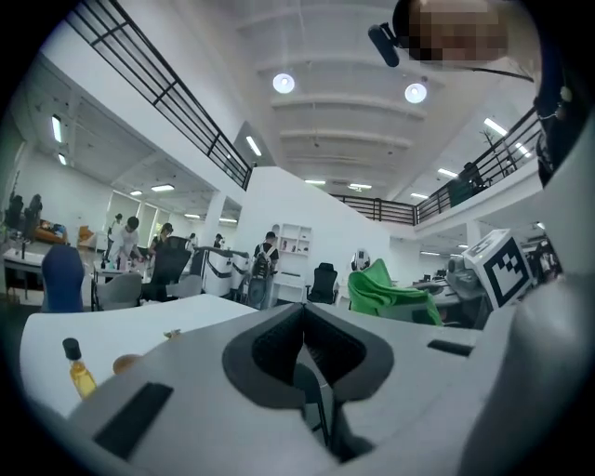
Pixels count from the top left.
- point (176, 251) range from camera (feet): 3.9
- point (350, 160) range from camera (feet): 18.1
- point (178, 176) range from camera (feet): 8.1
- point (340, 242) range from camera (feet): 9.7
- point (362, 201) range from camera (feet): 15.3
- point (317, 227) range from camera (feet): 10.0
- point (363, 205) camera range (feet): 15.0
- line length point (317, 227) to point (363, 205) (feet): 8.3
